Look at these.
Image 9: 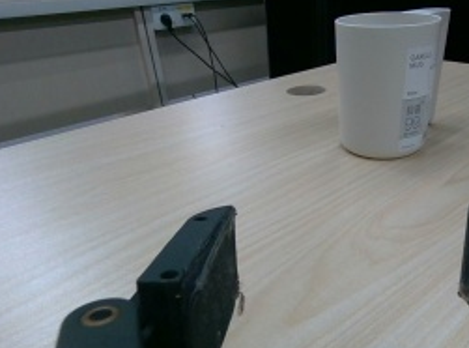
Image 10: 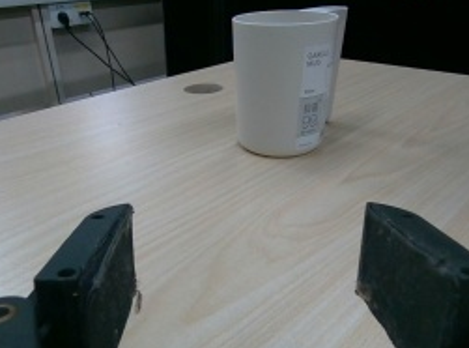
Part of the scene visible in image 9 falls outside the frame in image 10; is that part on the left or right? Left
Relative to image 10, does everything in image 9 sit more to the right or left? Right
